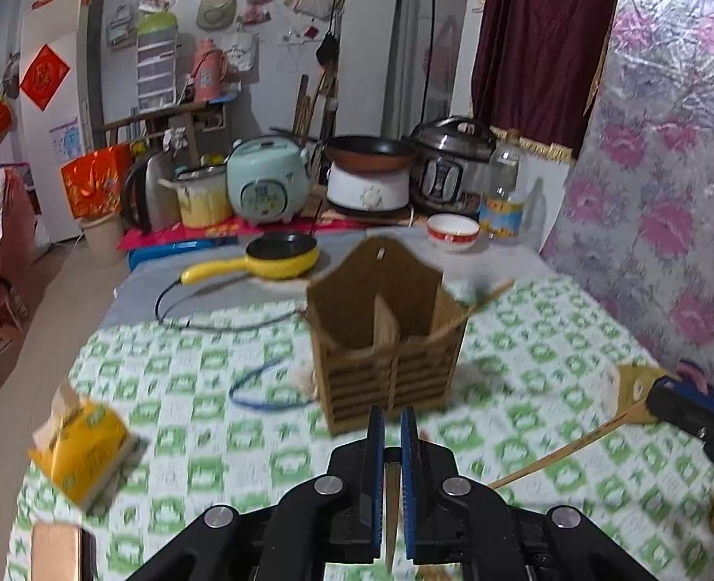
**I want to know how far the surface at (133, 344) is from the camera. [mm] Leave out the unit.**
492

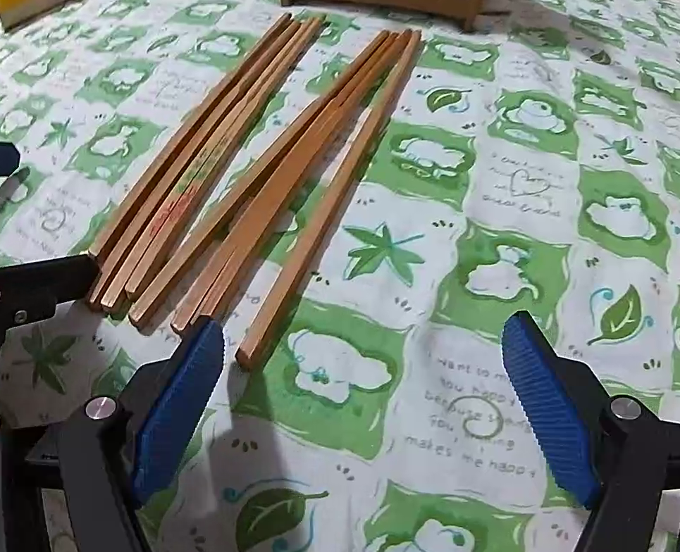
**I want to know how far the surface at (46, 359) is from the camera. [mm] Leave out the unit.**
128

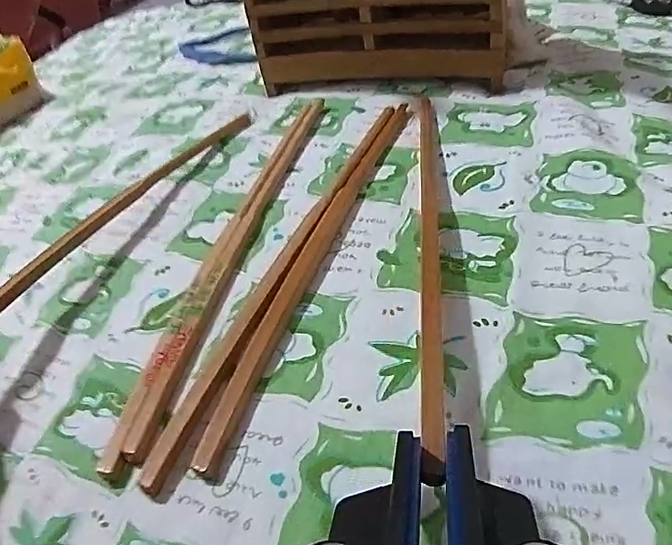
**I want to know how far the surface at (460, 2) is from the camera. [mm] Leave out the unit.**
260

